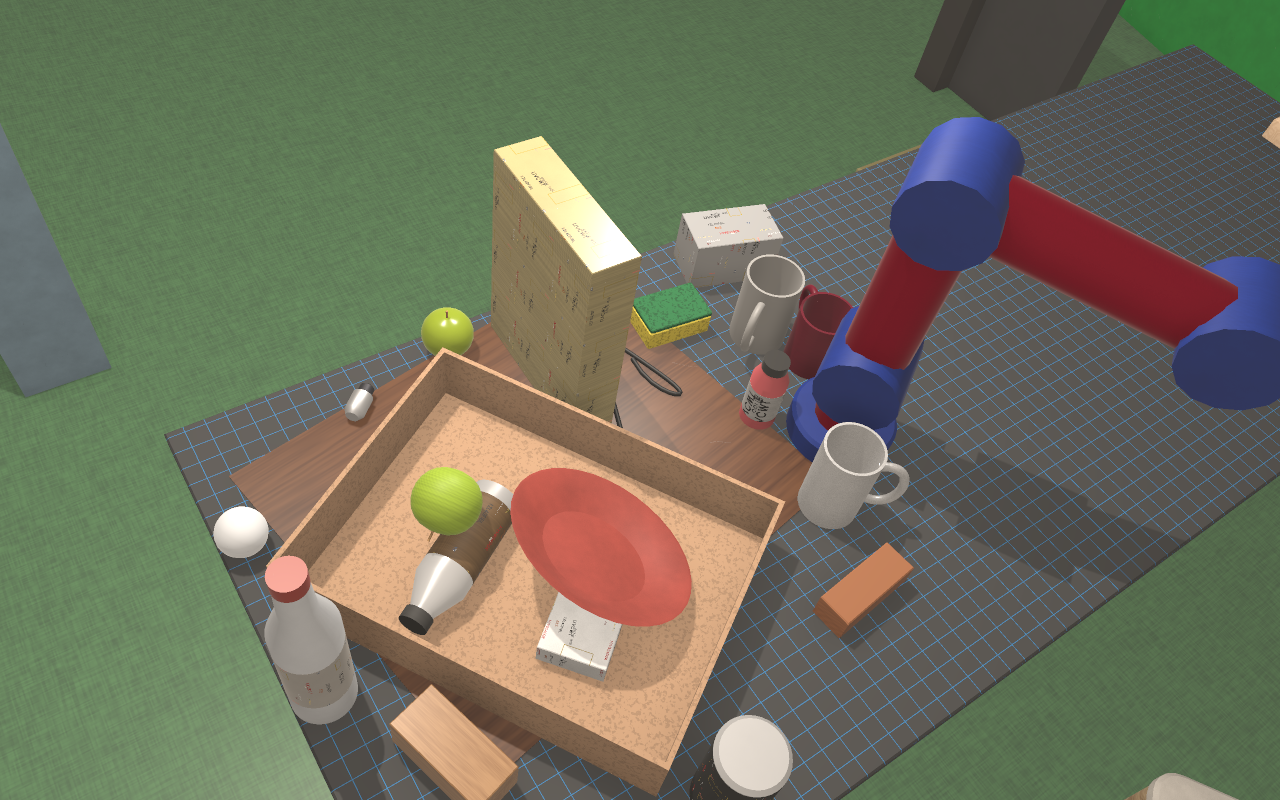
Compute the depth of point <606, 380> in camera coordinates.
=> roughly 105.9 cm
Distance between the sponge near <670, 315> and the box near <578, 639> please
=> roughly 43.1 cm
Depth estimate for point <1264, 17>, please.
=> roughly 324.5 cm
